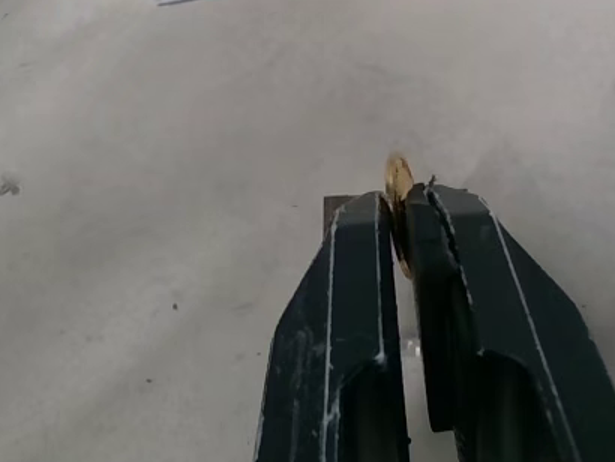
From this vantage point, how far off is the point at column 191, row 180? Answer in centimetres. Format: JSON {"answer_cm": 14.2}
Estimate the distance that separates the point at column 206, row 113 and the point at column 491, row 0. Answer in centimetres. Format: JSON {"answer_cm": 8.2}
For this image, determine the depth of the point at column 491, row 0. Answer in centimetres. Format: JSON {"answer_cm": 15.2}
